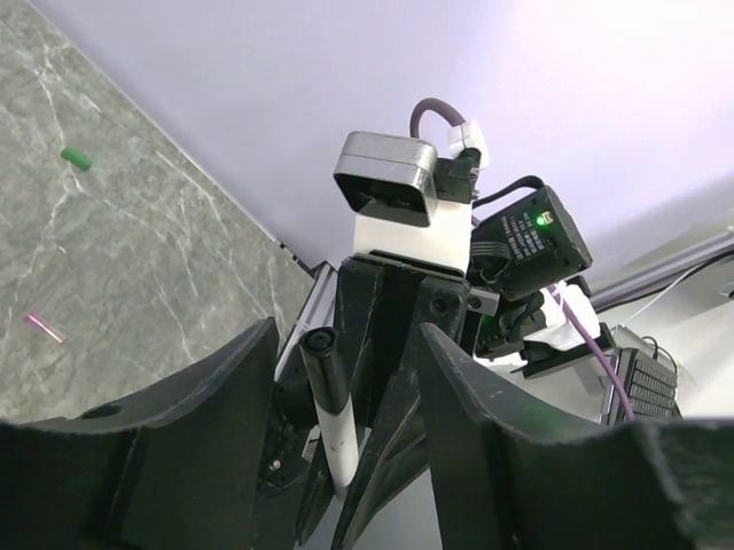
I want to know how far the pen located at (333,430) is from the camera. (Unit: millimeters) Use a full sentence.
In camera coordinates, the pen located at (333,430) has a depth of 161 mm.
What's the camera's distance to the spot at (549,169)? (Unit: millimeters) Use a full sentence.
The spot at (549,169) is at a depth of 655 mm.
how far is it the pen located at (333,430) to the green cap located at (76,158)
(Unit: millimeters) Use a full sentence.
The pen located at (333,430) and the green cap located at (76,158) sit about 534 mm from each other.
What depth would a depth sensor at the camera report for the green cap located at (76,158)? (Unit: millimeters) Use a full sentence.
The distance between the lens and the green cap located at (76,158) is 529 mm.
